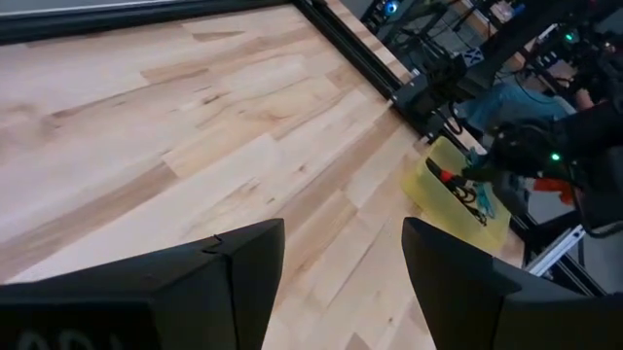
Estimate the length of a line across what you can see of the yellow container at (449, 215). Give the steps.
Physical span: about 19.3 cm
Opposite edges: (419, 158), (499, 249)
Apparent span = sqrt((499 - 419)^2 + (249 - 158)^2) = 121 px
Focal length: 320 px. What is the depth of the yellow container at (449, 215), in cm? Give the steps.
Distance = focal length * physical span / apparent span = 320 * 19.3 / 121 = 51.0 cm
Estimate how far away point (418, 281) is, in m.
0.092
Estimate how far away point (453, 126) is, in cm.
74.4
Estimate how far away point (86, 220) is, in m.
0.293
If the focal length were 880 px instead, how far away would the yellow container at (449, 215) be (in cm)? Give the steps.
Distance = focal length * physical span / apparent span = 880 * 19.3 / 121 = 140.4 cm
